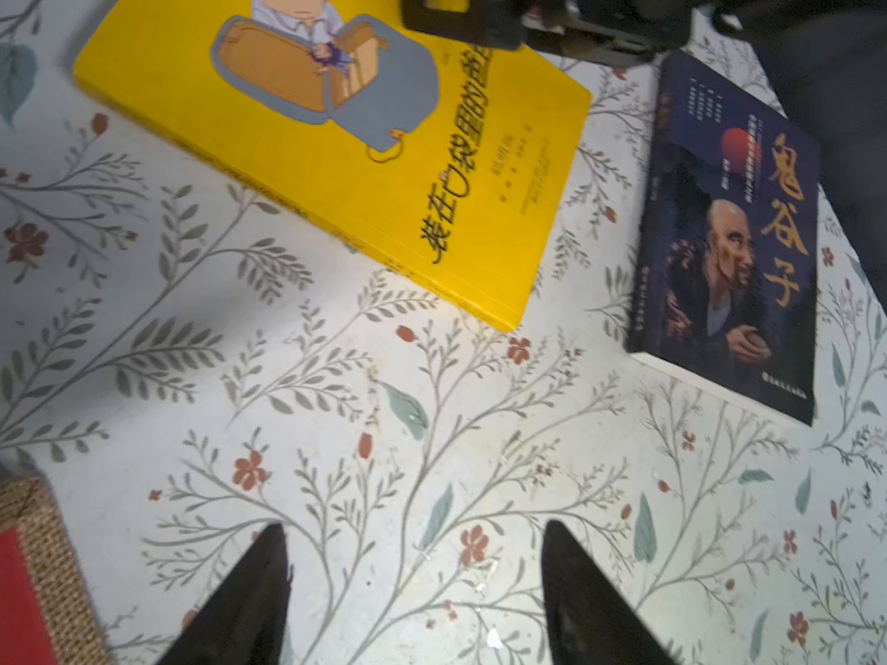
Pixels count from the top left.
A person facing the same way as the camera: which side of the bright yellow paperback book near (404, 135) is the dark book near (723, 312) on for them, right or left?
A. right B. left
A.
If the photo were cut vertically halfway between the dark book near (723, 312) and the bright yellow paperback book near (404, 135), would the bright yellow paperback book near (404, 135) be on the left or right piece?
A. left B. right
A.
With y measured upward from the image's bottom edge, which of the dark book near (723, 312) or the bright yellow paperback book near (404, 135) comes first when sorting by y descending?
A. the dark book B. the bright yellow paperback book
B.
